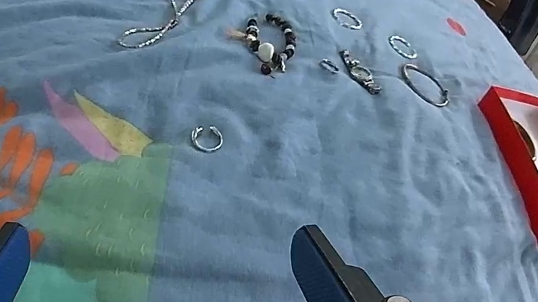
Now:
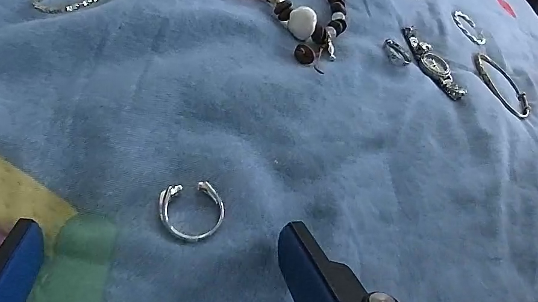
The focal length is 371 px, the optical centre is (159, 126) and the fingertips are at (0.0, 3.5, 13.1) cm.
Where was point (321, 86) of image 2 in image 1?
[274, 85]
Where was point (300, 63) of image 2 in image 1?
[263, 73]
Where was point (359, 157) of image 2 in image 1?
[295, 120]
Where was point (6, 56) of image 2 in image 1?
[111, 69]
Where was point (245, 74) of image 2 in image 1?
[230, 79]
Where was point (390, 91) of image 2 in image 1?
[321, 88]
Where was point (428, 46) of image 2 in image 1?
[357, 62]
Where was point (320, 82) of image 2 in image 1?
[274, 83]
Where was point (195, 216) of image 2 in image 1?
[209, 140]
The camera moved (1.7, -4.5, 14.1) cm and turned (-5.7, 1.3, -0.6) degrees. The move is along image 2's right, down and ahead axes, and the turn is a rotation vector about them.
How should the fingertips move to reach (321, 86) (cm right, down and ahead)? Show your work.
Match in image 1: (274, 85)
Lens distortion: too large to triangulate
Depth ≈ 15.9 cm
Right of the camera ≈ 7.5 cm
Down from the camera ≈ -1.8 cm
From the fingertips = (right, down, depth) − fingertips = (7.5, -1.8, 15.9) − (0.0, 3.5, 13.1) = (7.5, -5.3, 2.8) cm
If I closed now, would that point be between the fingertips? no
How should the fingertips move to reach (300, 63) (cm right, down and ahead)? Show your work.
Match in image 1: (263, 73)
Lens distortion: small
Without the rotation = (263, 73) rotated by (5.7, -1.3, 0.6) degrees = (257, 36)
Disparity in x = 257 − 300 = -43 px
Pixels from centre = 257 − 159 = 98 px
Depth = (focal length × move right − pixels from centre × move ahead) / disparity = (371 × 1.7 − 98 × 14.1) / (-43) = (630.7 − 1381.8) / (-43) = -751.1 / (-43) = 17.5 cm
Right of the camera ≈ 7.0 cm
Down from the camera ≈ -3.2 cm
From the fingertips = (right, down, depth) − fingertips = (7.0, -3.2, 17.5) − (0.0, 3.5, 13.1) = (7.0, -6.7, 4.4) cm
If I closed now, would that point be between the fingertips? no
